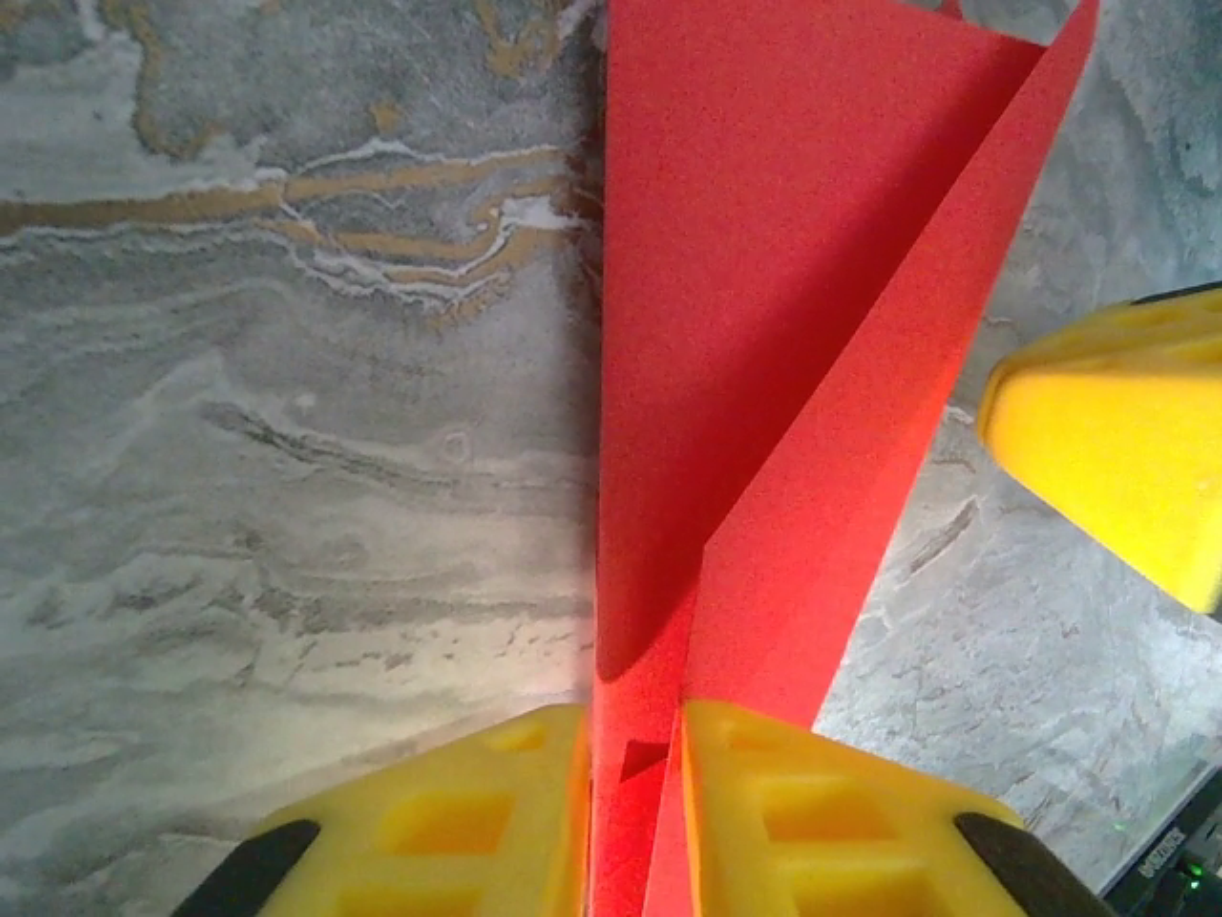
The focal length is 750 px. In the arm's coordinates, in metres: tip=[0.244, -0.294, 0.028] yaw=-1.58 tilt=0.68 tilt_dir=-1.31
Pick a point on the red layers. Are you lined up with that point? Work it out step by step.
Red layers: at (762, 344)
Going straight down, the gripper lands at: (566, 689)
Offset right in the picture ≈ 0.033 m
Offset up in the picture ≈ 0.045 m
Picture right, in the arm's axes = (cos(yaw), sin(yaw)) = (cos(-1.58), sin(-1.58)) = (-0.009, -1.000)
Picture up, in the arm's axes = (-sin(yaw), cos(yaw)) = (1.000, -0.009)
Move = offset right · picture right + offset up · picture up = 0.033 · (-0.009, -1.000) + 0.045 · (1.000, -0.009) = (0.045, -0.033) m
Target = tip + move = (0.244, -0.294) + (0.045, -0.033) = (0.289, -0.327) m
Distance to move = √(0.045² + (-0.033)²) = 0.056 m
Lined up (within 0.02 m)? 0.056 ≥ 0.02, so no
